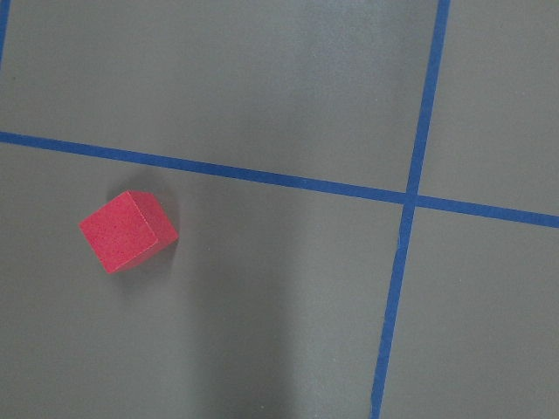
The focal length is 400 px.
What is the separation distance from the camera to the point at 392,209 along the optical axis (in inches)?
14.10

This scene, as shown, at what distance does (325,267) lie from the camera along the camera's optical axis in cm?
36.4

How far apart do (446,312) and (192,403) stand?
24.8 centimetres

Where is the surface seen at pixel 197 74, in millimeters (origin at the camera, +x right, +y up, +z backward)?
(-75, 122, -369)

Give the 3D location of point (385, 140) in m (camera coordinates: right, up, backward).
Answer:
(0.094, 0.060, -0.357)

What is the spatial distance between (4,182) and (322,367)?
1.143 ft

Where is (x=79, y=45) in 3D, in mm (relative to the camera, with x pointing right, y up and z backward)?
(-188, 153, -378)

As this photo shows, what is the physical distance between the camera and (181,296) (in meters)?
0.376

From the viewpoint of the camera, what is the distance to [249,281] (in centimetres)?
37.0

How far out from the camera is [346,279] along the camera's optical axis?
1.191ft

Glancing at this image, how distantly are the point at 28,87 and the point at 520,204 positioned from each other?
0.463 metres

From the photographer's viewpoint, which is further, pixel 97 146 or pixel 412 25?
pixel 97 146

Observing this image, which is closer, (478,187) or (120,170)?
(478,187)

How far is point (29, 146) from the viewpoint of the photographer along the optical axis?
0.383m

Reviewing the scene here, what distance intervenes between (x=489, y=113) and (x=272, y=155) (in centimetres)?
19.3

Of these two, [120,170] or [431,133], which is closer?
[431,133]

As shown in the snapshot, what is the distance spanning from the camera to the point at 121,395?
38.3cm

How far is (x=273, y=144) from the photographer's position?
365 mm

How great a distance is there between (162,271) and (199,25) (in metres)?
0.229

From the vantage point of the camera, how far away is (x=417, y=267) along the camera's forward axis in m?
0.358

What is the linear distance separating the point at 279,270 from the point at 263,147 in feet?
0.369
